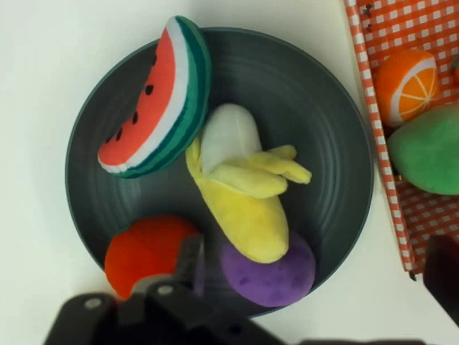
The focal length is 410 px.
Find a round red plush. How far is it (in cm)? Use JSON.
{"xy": [142, 254], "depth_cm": 31.7}
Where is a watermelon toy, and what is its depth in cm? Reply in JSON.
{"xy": [154, 136], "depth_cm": 29.1}
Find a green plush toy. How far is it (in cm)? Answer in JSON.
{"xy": [440, 153], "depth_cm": 28.7}
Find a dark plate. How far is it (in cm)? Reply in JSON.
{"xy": [269, 79], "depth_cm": 33.5}
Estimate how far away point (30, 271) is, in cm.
40.2
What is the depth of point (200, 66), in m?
0.278
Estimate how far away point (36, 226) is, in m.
0.386
